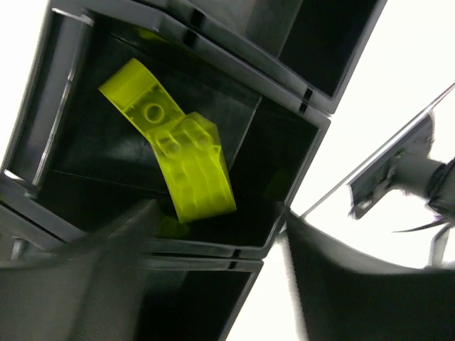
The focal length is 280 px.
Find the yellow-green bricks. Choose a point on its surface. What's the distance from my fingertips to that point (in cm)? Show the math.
Where the fingertips would meet: pixel (215, 205), depth ≈ 14.9 cm
Yellow-green bricks: pixel (178, 152), depth ≈ 17.7 cm
Forward = object depth − fingertip depth = 17.7 − 14.9 = 2.8 cm
Right of the fingertips ≈ -2.4 cm
Down from the fingertips ≈ -3.0 cm
Straight-line distance = √(forward² + right² + down²) = √(2.8² + (-2.4)² + (-3.0)²) = 4.8 cm
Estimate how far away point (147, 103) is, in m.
0.181
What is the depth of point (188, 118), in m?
0.186
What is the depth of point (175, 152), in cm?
17.6
